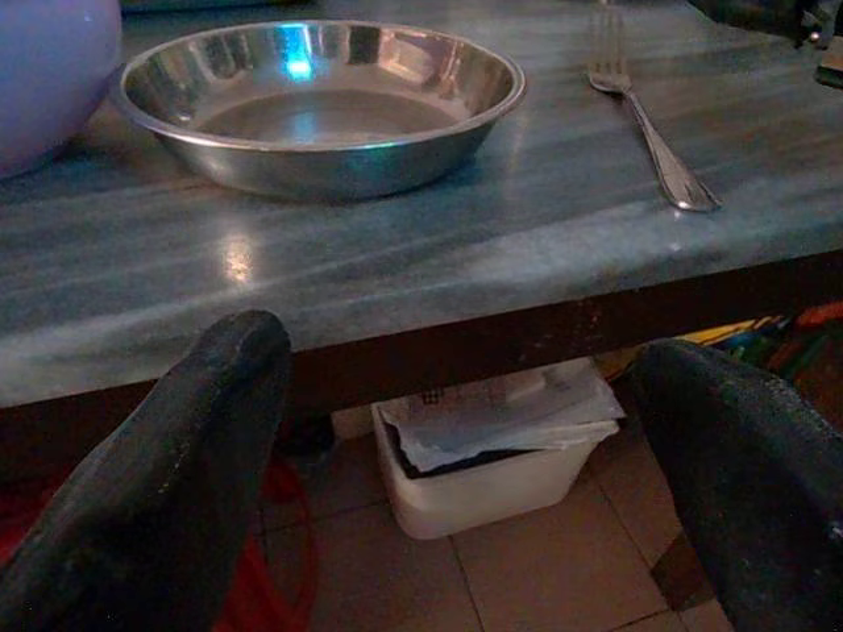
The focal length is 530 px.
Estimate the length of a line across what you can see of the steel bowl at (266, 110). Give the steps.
Real size ≈ 13.3 cm
Edge pixels: (123, 110), (509, 110)
Size in the image = 509 − 123 = 386 px
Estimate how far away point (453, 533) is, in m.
0.836
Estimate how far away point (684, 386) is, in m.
0.085
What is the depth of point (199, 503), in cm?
6.3
